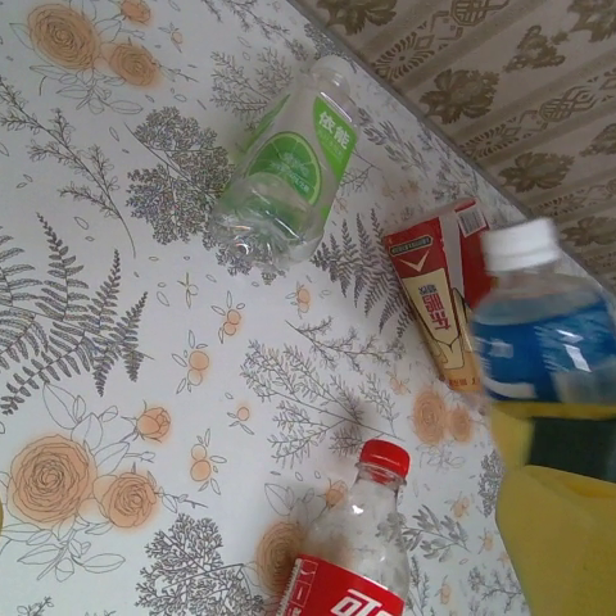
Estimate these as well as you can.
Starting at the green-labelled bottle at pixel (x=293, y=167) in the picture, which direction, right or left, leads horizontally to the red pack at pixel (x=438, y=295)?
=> Right
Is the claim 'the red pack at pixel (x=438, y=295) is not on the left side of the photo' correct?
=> Yes
